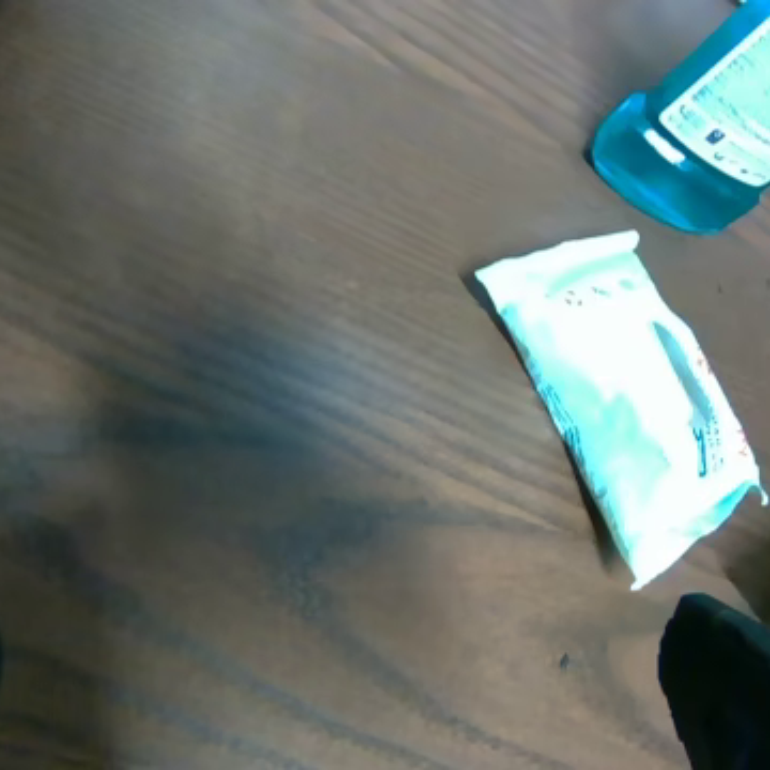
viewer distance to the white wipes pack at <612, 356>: 24 cm.
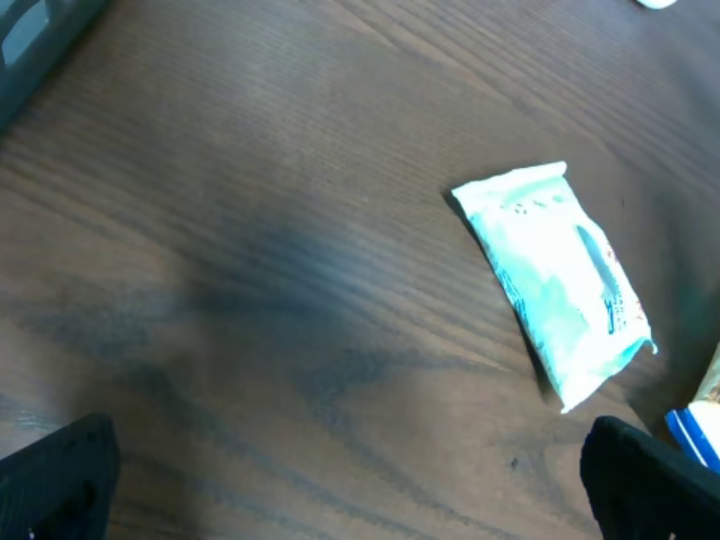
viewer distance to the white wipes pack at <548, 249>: 25 cm.
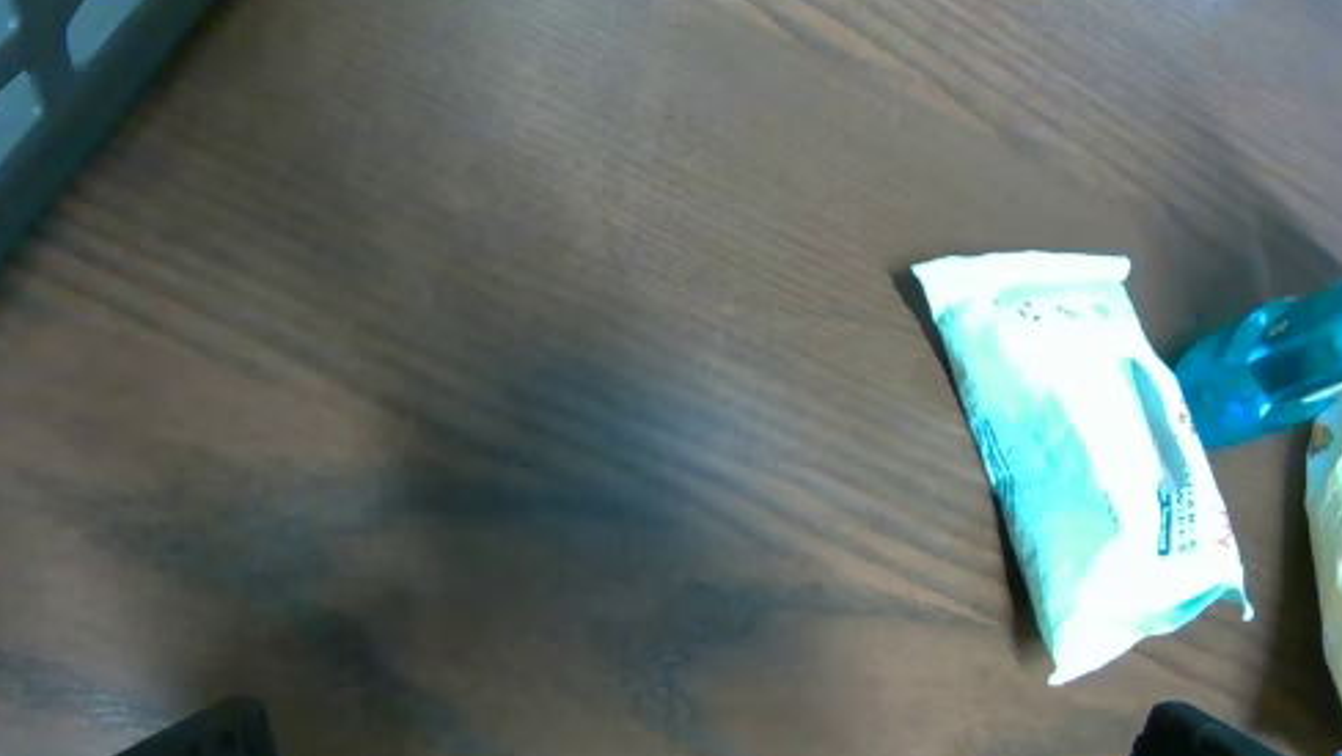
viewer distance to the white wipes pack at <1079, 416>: 24 cm.
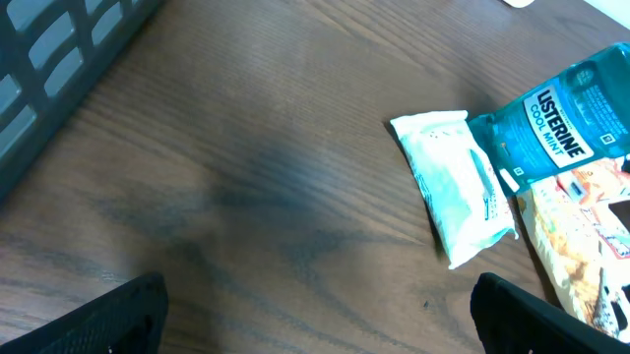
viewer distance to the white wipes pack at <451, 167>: 24 cm.
